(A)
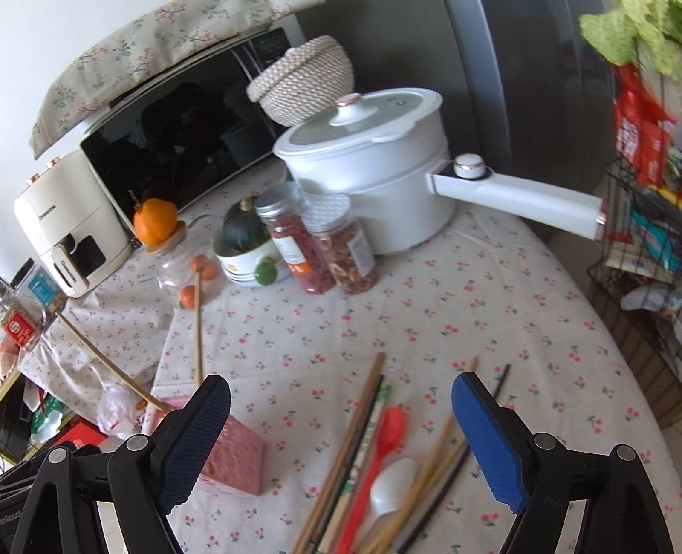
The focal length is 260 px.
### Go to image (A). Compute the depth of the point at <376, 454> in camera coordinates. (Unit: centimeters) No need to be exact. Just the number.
25

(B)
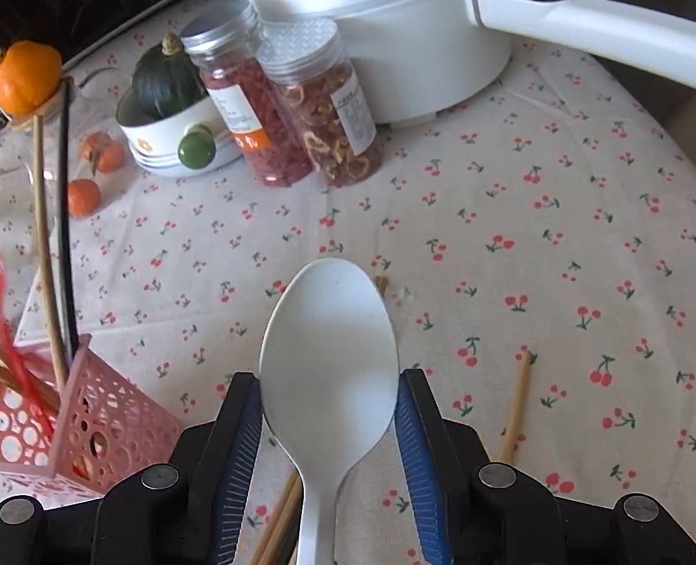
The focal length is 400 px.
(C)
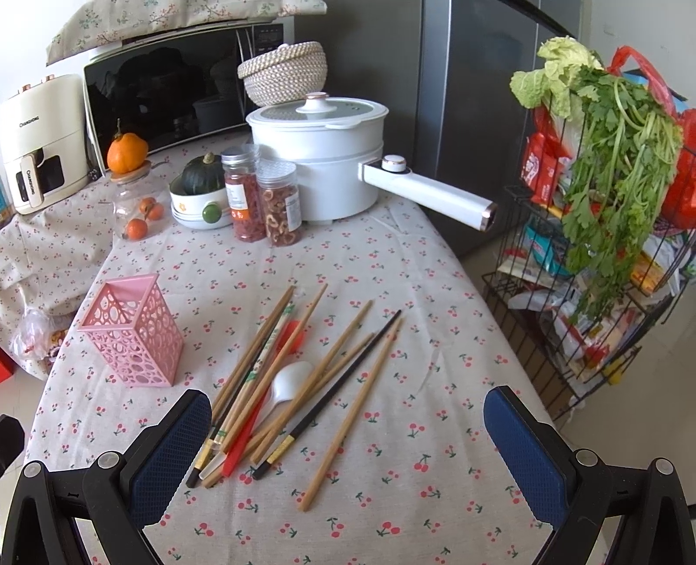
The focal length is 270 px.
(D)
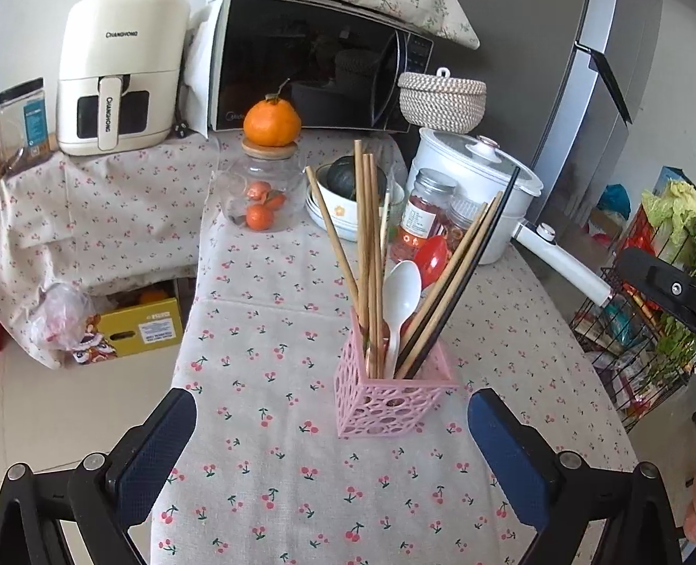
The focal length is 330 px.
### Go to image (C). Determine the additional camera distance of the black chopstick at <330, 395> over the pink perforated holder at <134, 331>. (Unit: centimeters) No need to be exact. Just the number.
6

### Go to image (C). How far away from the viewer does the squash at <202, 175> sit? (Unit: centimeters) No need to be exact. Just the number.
49

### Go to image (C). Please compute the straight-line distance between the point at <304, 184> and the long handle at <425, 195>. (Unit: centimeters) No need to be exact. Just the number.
18

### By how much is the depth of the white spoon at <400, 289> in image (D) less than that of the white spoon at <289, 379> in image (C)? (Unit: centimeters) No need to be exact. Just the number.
5

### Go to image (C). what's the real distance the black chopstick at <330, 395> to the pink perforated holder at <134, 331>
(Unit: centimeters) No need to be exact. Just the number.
20

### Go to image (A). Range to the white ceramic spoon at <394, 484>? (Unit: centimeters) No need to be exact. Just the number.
22

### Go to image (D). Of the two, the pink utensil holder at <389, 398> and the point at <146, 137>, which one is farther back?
point at <146, 137>

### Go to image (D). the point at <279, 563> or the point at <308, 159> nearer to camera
point at <279, 563>

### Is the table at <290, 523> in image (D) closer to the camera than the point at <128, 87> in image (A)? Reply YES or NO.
YES

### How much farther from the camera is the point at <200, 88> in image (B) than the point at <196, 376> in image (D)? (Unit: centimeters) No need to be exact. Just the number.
12

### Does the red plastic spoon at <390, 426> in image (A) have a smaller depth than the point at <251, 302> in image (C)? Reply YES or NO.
YES

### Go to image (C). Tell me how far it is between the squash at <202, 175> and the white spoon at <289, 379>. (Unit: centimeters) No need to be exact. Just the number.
40

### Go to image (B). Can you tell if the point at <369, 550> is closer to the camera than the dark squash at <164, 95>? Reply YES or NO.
YES

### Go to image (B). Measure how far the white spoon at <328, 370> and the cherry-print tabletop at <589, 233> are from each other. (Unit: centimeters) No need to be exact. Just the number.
23

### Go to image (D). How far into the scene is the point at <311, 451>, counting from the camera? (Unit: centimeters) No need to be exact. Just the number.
26

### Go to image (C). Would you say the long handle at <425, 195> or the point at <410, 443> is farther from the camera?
long handle at <425, 195>

